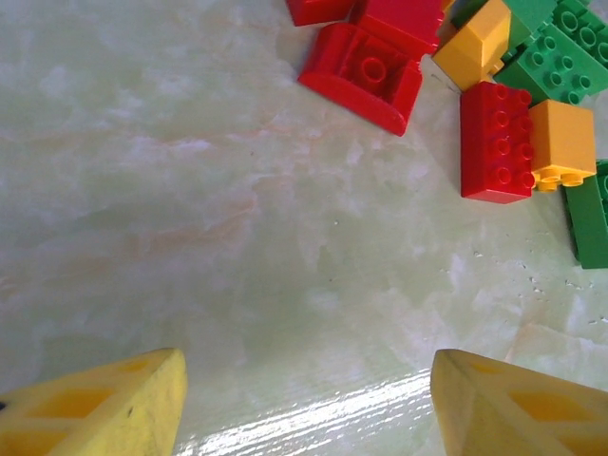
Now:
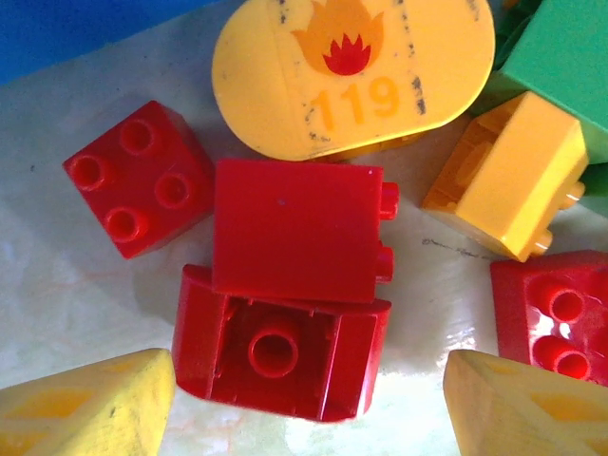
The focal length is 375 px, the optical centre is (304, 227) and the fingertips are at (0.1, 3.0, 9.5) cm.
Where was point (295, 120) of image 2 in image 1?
out of view
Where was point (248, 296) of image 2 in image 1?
[370, 34]
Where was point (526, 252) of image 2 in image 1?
[487, 68]
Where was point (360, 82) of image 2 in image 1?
out of view
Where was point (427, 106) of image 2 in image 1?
out of view
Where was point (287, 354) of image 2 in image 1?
[380, 73]
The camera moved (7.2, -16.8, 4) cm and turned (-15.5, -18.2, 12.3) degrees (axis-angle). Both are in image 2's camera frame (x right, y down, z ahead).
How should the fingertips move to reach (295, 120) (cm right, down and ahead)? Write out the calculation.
In image 1: out of view, so can't triangulate
Depth ≈ 8.4 cm
Right of the camera = (x - centre x) * depth / focal length = (295 - 304) * 8.4 / 375 = -0.2 cm
Down from the camera = (y - centre y) * depth / focal length = (120 - 227) * 8.4 / 375 = -2.4 cm
From the fingertips = (right, down, depth) - fingertips = (-0.2, -2.4, 8.4) - (0.1, 3.0, 9.5) = (-0.3, -5.4, -1.1) cm
Between the fingers? no
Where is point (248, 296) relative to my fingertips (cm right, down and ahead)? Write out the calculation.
In image 1: (370, 34)
Lens distortion: small
With the camera's turn undone = (370, 34) rotated by (15.5, 18.2, -12.3) degrees = (463, -183)
Shift in y = -183 - 296 = -479 px
Pixels from centre = -183 - 227 = -410 px
Depth = (focal length * move down - pixels from centre * move ahead) / shift = (375 * (-16.8) - (-410) * 4) / (-479) = (-6300 - (-1640)) / (-479) = -4660 / (-479) = 9.7 cm
Right of the camera = (x - centre x) * depth / focal length = (248 - 304) * 9.7 / 375 = -1.4 cm
Down from the camera = (y - centre y) * depth / focal length = (296 - 227) * 9.7 / 375 = 1.8 cm
From the fingertips = (right, down, depth) - fingertips = (-1.4, 1.8, 9.7) - (0.1, 3.0, 9.5) = (-1.5, -1.2, 0.2) cm
Between the fingers? maybe
